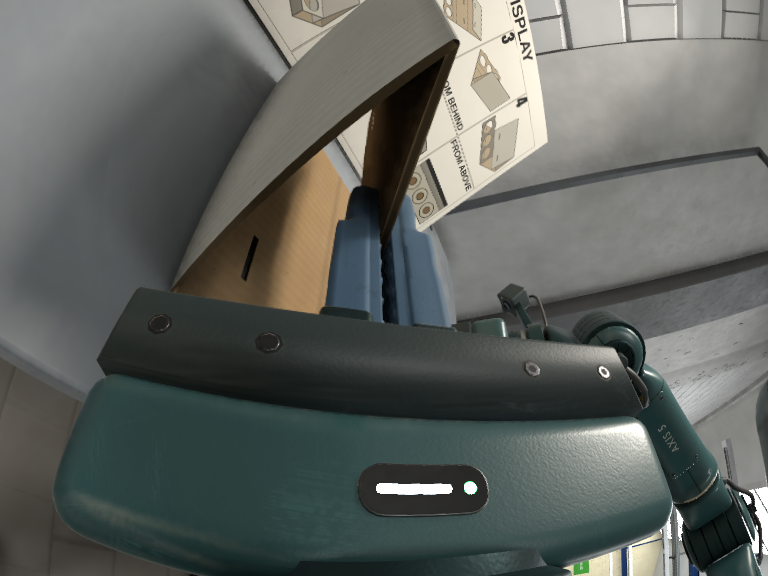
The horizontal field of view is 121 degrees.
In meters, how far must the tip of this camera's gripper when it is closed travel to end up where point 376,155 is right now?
0.046

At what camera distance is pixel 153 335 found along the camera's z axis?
2.13 inches

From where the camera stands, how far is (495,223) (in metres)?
0.874

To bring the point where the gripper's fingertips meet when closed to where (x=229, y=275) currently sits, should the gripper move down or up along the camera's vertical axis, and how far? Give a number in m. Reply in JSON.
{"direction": "down", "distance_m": 0.026}

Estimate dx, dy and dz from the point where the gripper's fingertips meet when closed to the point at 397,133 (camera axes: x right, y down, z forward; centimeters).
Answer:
(0.7, -2.0, -3.2)

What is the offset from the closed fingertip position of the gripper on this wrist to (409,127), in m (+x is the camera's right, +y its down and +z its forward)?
(0.010, -0.013, -0.053)

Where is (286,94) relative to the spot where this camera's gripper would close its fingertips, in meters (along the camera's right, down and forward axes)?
(-0.052, -0.076, 0.030)

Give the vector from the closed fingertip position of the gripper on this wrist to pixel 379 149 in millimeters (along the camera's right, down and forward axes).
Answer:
(0, -35, 19)

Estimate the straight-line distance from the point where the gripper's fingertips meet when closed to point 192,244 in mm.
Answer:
87

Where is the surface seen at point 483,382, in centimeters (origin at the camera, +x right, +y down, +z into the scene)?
(1.8, 1.7, 6.3)

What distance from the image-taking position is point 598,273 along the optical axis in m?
1.022

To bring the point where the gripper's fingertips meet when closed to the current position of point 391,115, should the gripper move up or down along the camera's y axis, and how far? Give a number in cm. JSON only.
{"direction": "up", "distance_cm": 4.1}

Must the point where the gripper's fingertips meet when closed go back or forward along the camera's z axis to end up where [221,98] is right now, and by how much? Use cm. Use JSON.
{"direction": "forward", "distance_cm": 5.3}

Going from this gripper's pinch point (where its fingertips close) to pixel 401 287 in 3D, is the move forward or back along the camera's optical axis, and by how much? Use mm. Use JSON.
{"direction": "back", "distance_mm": 50}

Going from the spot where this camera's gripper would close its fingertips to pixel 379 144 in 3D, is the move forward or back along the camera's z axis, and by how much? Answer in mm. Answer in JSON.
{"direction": "forward", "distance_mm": 23}

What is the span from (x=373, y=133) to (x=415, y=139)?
154 mm

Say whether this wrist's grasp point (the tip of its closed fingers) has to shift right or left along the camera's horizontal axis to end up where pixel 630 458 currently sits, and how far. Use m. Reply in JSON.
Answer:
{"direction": "right", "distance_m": 0.050}

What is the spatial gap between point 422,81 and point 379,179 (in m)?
0.062

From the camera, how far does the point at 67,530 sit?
1.686ft

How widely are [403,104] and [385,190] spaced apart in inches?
1.23
